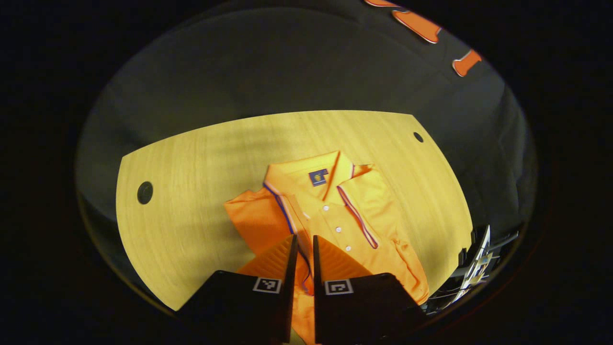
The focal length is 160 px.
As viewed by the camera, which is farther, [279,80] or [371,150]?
[371,150]

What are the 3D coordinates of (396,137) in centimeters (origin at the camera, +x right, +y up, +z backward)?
(27.5, 13.2, -39.5)

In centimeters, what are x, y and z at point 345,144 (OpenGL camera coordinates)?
(9.3, 8.4, -35.0)

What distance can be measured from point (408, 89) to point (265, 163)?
0.530m

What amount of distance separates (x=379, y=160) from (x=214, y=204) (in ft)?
1.197

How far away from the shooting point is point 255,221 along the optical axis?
0.762ft

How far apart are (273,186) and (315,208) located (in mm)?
86

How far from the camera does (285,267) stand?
3.44 inches

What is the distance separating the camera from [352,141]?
35.8 centimetres

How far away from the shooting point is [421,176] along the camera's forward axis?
0.337 metres

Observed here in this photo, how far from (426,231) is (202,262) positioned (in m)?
0.478

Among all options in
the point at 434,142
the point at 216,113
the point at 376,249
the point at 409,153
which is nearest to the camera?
the point at 376,249

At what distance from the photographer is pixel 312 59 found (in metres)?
0.226

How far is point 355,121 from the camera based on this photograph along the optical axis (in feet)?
1.313

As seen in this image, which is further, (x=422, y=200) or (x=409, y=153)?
(x=409, y=153)

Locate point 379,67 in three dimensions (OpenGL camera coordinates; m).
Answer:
(0.181, 0.304, -0.257)

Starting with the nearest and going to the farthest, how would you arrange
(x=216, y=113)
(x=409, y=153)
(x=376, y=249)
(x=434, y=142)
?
1. (x=376, y=249)
2. (x=216, y=113)
3. (x=409, y=153)
4. (x=434, y=142)

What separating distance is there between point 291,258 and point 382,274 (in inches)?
2.66

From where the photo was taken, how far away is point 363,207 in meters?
0.276

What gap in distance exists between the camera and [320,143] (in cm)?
34.1

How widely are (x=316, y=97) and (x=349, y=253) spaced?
1.334ft

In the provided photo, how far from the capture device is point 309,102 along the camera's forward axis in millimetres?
361
